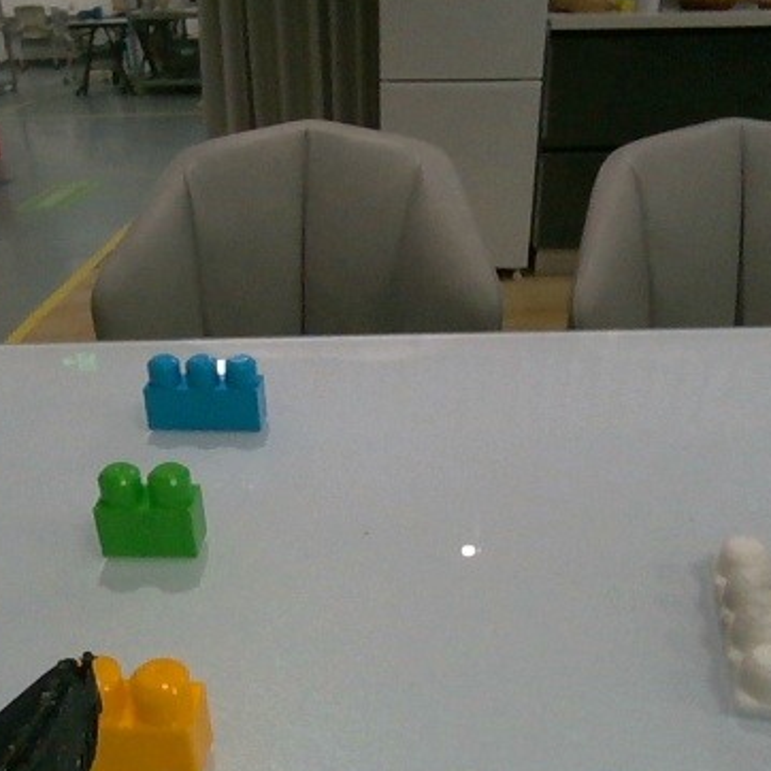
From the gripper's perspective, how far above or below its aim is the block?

down 0.217 meters

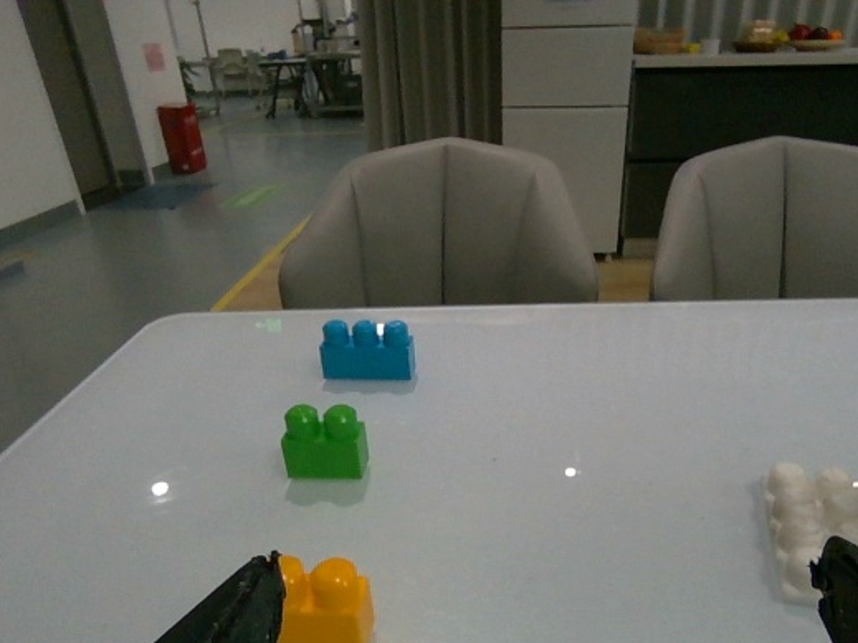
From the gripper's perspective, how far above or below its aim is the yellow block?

down 0.217 meters

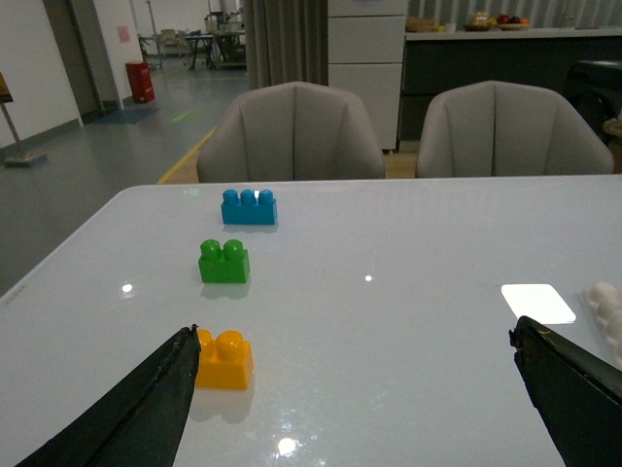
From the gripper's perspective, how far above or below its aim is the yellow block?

down 0.217 meters

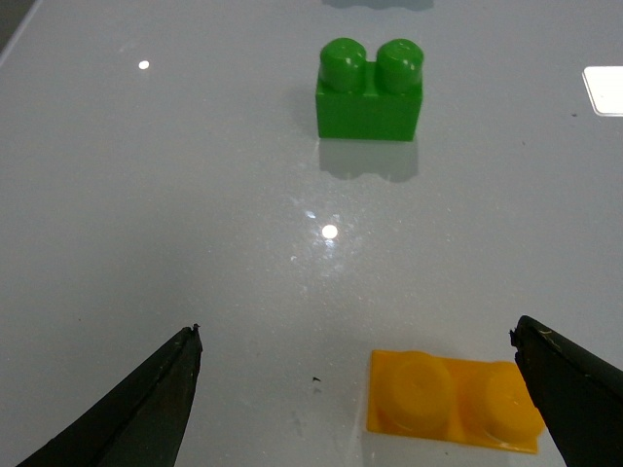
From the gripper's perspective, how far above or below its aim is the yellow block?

down 0.052 meters

